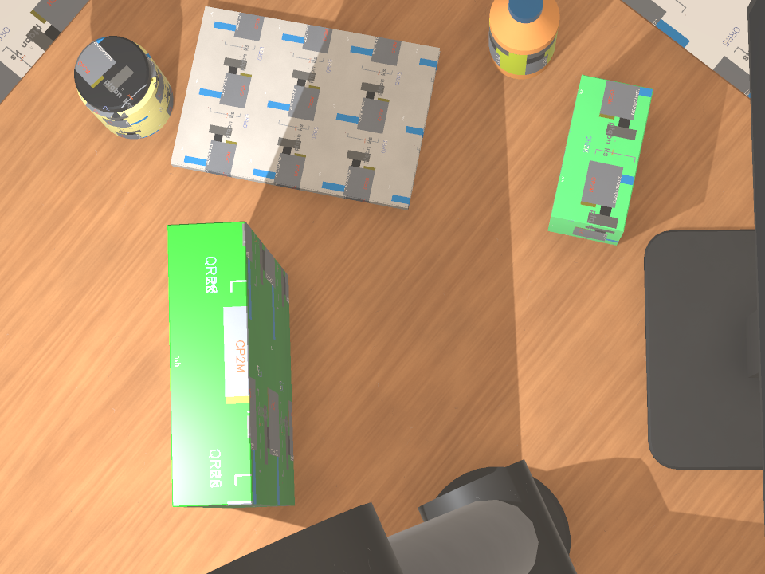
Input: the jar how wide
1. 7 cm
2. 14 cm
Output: 1.
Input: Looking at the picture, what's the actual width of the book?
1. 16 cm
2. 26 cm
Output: 1.
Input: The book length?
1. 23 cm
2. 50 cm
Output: 1.
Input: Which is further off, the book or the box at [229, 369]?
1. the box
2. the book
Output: 2.
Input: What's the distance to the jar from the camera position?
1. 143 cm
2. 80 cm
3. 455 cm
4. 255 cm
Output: 1.
